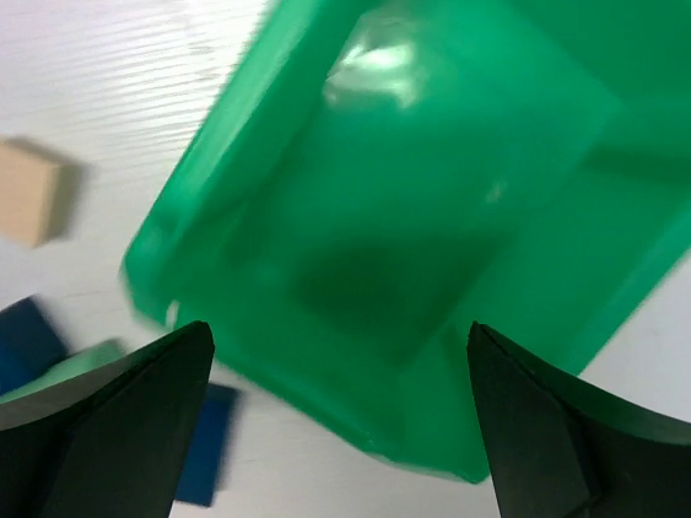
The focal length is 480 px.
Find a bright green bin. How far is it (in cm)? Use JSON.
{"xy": [424, 158], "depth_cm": 19.1}
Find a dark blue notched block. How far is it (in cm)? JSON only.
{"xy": [196, 489], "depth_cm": 22.4}
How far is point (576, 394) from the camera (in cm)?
9.0
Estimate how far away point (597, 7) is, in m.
0.151
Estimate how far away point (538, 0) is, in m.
0.164
